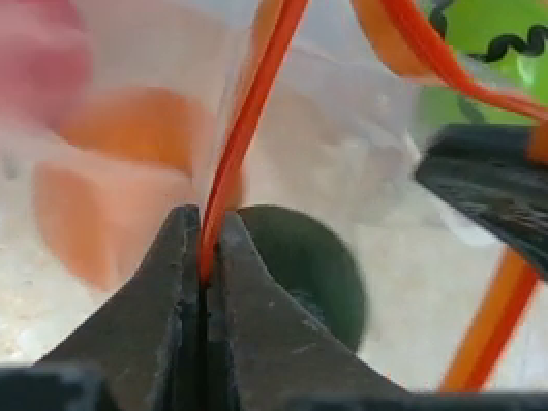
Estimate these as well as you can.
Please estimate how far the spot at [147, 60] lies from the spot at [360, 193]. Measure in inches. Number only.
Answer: 5.2
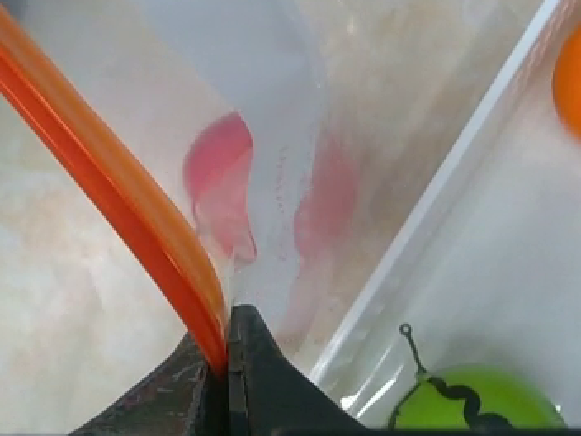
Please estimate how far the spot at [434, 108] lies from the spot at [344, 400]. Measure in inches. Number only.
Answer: 6.6
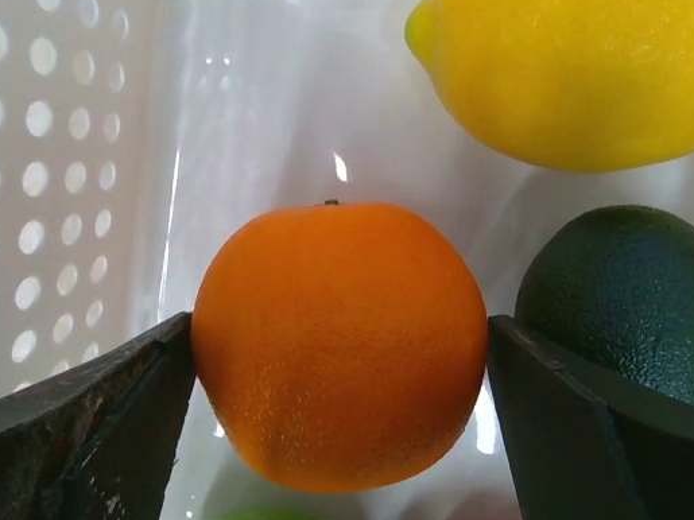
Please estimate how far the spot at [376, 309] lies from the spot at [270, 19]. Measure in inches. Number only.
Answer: 4.4
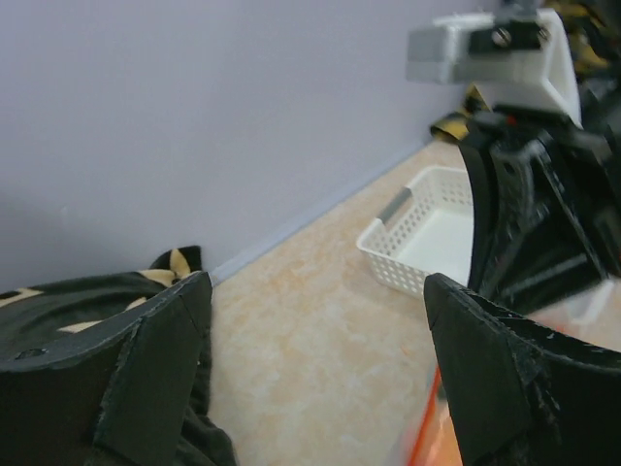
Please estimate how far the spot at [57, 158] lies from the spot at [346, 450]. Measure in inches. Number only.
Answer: 22.1
